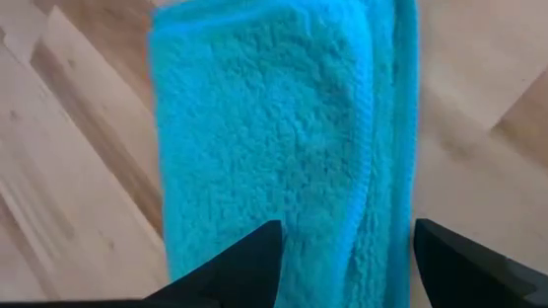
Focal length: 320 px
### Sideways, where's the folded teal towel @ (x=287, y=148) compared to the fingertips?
2.3 centimetres to the left, roughly.

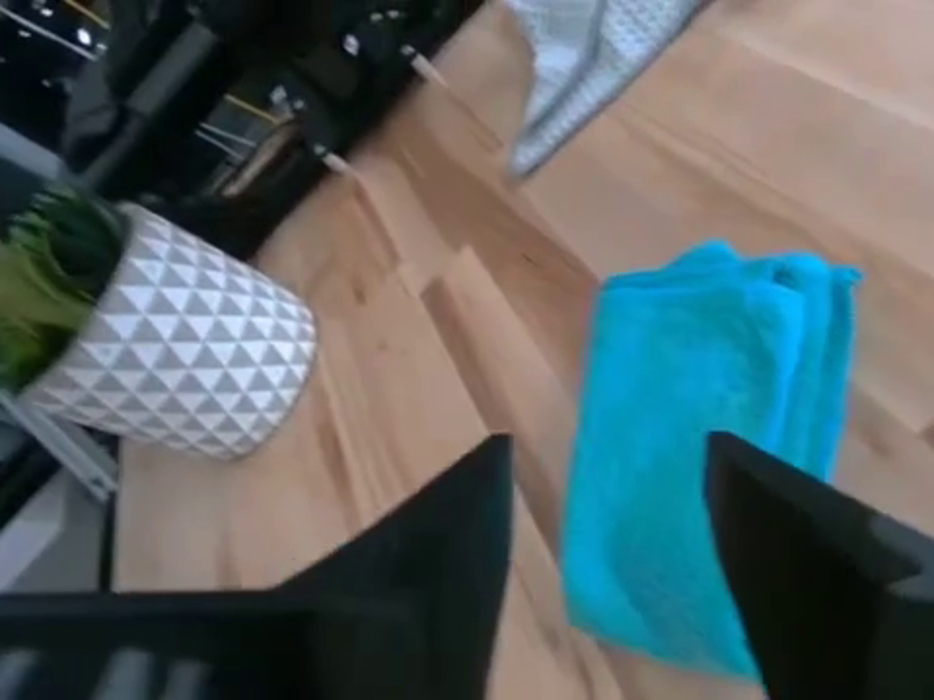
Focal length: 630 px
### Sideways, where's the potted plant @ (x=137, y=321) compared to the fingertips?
22.5 centimetres to the left, roughly.

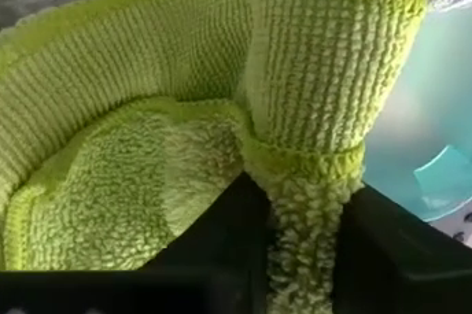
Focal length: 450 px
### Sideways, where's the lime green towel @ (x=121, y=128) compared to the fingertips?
4.1 centimetres to the left, roughly.

